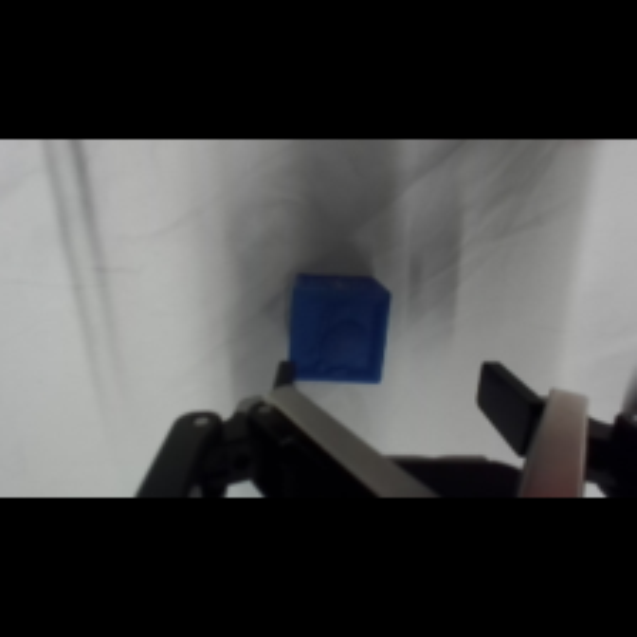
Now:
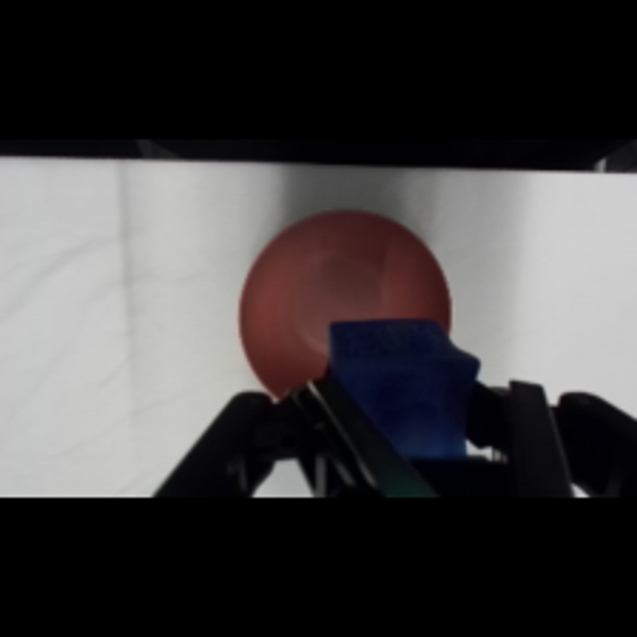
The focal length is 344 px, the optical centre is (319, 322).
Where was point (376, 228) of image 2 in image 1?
out of view
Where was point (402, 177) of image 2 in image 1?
out of view
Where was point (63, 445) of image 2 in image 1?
[167, 216]
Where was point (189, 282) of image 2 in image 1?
out of view
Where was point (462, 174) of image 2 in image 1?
out of view
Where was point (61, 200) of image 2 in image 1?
out of view
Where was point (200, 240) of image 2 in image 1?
out of view
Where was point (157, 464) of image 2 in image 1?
[309, 247]
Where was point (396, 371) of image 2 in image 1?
moved
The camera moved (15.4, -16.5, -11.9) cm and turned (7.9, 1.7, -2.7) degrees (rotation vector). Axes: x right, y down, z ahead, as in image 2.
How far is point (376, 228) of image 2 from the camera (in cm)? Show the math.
Match in image 1: out of view, so can't triangulate
Depth by eye ≈ 30.1 cm
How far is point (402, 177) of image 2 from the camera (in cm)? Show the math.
Match in image 1: out of view, so can't triangulate
Depth by eye ≈ 33.0 cm
